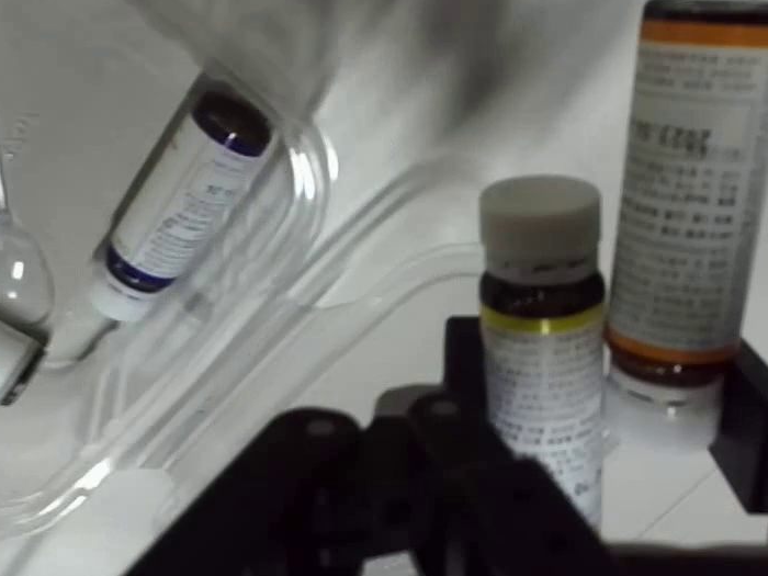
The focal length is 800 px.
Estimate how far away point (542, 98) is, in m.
0.26
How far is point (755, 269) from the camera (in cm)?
29.7
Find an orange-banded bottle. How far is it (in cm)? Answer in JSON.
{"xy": [713, 42], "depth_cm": 12.6}
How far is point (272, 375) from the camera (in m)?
0.30
